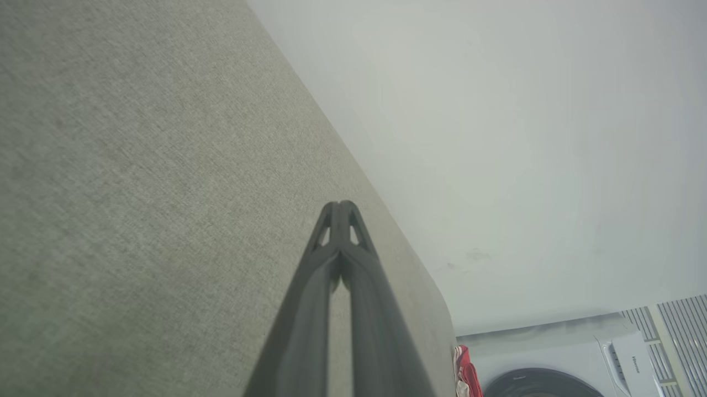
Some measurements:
The distance between the lens and the spot at (278,114) is 0.286m.
Going straight from the spot at (486,275) to the spot at (408,157) covers 0.547m.
Of the spot at (640,180) and the spot at (197,274), the one farther from the camera is the spot at (640,180).
In this photo, of the spot at (237,70) and the spot at (515,289), the more distant one is the spot at (515,289).
The range from the camera to the spot at (486,275) is 0.919m.
From the viewpoint of this photo, the spot at (408,157) is 0.684m away.
